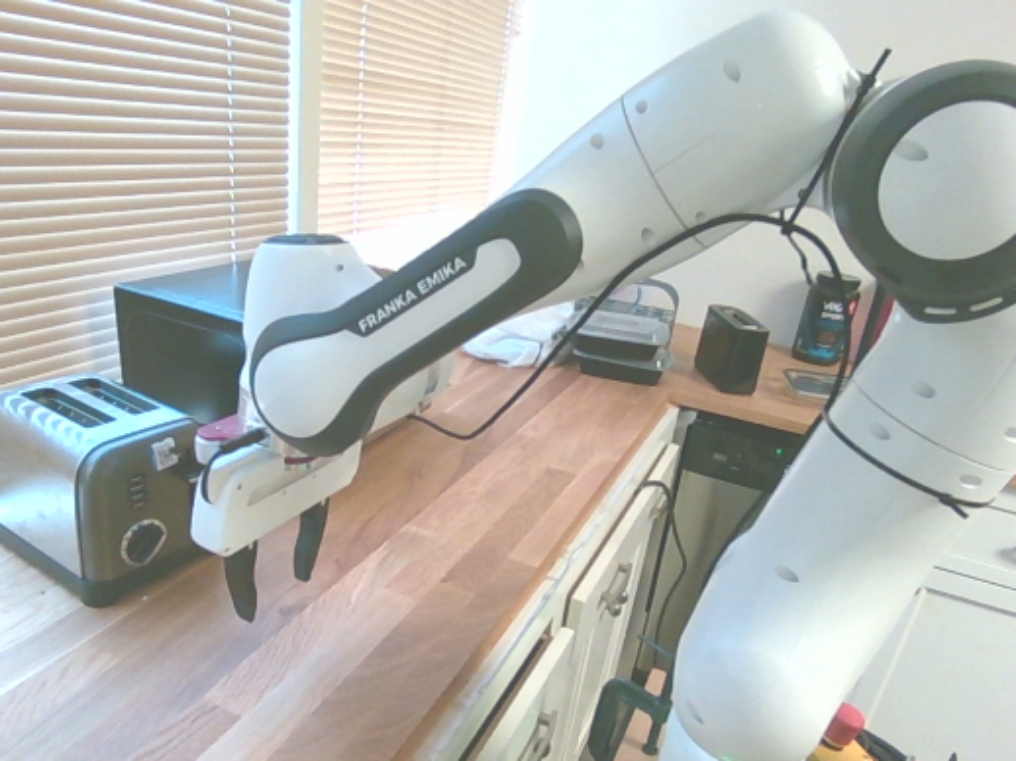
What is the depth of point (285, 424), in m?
0.533
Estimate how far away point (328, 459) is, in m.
0.748
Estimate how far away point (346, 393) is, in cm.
51.6
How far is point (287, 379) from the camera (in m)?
0.520
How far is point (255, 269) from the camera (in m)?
0.615
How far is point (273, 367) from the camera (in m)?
0.524
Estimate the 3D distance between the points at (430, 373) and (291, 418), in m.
0.126
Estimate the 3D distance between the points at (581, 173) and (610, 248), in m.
0.047
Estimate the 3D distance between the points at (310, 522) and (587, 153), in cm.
45.4
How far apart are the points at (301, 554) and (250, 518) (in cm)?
14.1
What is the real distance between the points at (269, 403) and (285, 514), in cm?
19.9
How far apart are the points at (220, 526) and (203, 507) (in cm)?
2.2
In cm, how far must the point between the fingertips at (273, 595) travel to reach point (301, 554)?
5.0
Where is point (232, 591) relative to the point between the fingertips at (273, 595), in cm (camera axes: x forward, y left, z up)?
-5.3, 2.4, 1.2
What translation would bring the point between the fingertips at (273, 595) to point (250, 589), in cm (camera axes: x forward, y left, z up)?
-6.2, 0.5, 1.5
